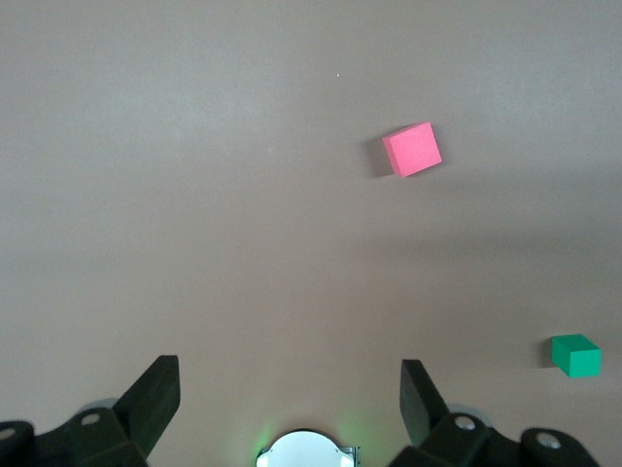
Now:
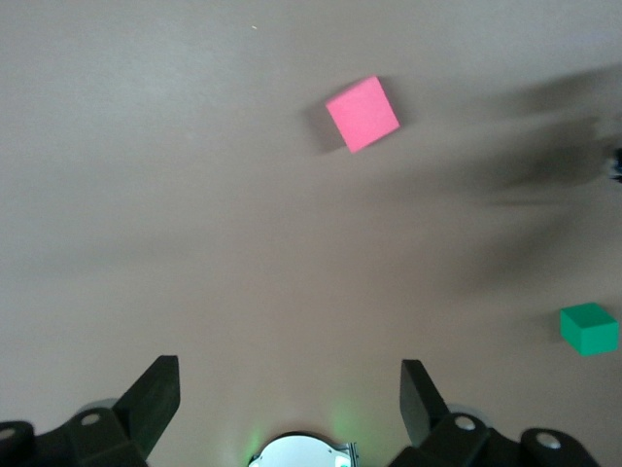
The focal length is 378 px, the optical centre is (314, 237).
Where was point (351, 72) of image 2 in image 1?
[406, 118]
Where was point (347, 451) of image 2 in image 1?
[351, 455]
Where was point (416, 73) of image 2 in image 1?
[455, 126]
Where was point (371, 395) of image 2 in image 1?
[381, 400]
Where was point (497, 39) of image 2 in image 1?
[518, 109]
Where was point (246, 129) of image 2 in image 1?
[316, 150]
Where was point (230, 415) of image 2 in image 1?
[249, 405]
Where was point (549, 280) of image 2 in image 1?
[544, 310]
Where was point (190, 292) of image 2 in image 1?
[239, 281]
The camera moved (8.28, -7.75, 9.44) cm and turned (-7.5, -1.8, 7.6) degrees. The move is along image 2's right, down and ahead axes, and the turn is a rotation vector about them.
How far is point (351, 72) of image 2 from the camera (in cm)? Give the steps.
Same point in image 1: (406, 118)
Lens distortion: small
Without the rotation = (406, 118) rotated by (7.5, 1.8, -7.6) degrees = (403, 47)
Shift in x = 403 - 351 = 52 px
Pixels from centre = 403 - 314 = 89 px
Depth = (focal length * move right - pixels from centre * move ahead) / shift = (378 * 8.28 - 89 * 9.44) / 52 = (3129.84 - 840.16) / 52 = 2289.68 / 52 = 44.0 cm
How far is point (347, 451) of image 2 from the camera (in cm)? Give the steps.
Same point in image 1: (351, 455)
Lens distortion: small
Without the rotation = (351, 455) rotated by (7.5, 1.8, -7.6) degrees = (384, 387)
Shift in y = 387 - 451 = -64 px
Pixels from centre = 387 - 237 = 150 px
Depth = (focal length * move down - pixels from centre * move ahead) / shift = (378 * (-7.75) - 150 * 9.44) / (-64) = (-2929.5 - 1416) / (-64) = -4345.5 / (-64) = 67.9 cm
